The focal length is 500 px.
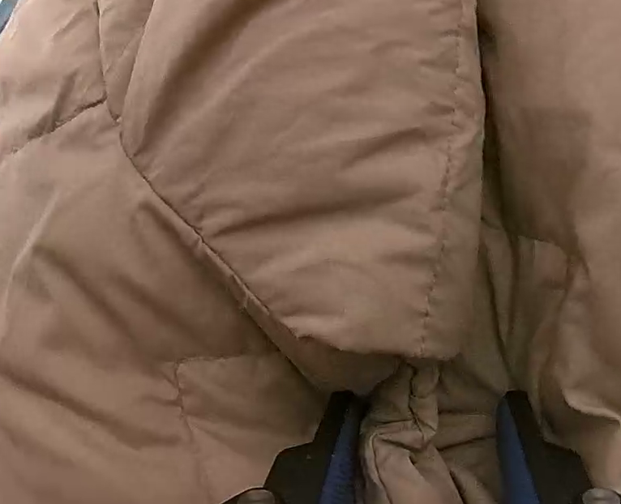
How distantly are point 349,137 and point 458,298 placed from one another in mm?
37

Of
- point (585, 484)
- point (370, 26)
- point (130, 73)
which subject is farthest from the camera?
point (130, 73)

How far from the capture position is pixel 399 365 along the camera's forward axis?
9.8cm

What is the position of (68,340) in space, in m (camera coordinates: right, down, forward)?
(-0.064, 0.021, 0.117)

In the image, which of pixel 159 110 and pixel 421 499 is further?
pixel 159 110

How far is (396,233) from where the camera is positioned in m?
0.090

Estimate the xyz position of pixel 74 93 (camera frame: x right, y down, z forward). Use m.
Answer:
(-0.078, -0.050, 0.143)

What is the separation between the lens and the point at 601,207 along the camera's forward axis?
7.7cm

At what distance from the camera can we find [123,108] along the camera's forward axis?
128mm

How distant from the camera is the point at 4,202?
139 mm

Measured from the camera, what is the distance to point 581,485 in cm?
6.9

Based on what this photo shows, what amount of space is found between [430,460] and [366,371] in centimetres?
2.3

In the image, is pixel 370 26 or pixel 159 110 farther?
pixel 159 110

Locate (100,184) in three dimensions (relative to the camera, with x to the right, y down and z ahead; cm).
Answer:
(-5.6, -1.8, 12.2)

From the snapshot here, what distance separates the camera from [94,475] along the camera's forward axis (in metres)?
0.110

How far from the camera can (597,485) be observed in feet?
0.236

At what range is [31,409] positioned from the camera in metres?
0.116

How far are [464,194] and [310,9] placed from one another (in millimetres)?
52

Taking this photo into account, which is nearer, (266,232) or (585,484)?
(585,484)

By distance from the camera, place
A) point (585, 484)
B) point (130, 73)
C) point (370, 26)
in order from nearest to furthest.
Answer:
point (585, 484) → point (370, 26) → point (130, 73)

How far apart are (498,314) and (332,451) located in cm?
4.5

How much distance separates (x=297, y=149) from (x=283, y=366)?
0.049 m

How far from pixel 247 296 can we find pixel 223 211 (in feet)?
0.061
